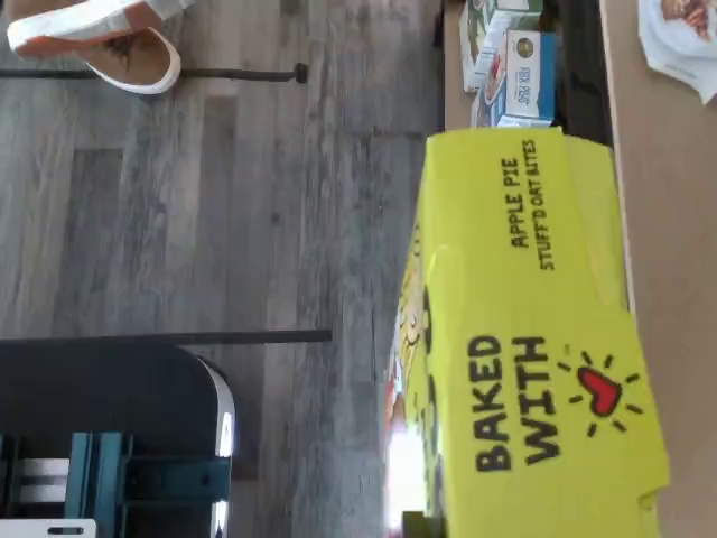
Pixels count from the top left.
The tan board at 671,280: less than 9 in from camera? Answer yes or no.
No.
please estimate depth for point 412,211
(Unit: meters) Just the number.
1.121
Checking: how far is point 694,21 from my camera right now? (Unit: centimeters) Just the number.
31.6
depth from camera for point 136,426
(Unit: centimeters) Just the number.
66.3
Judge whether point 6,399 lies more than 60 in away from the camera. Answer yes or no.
No.
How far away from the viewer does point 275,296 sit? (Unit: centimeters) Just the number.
107.4
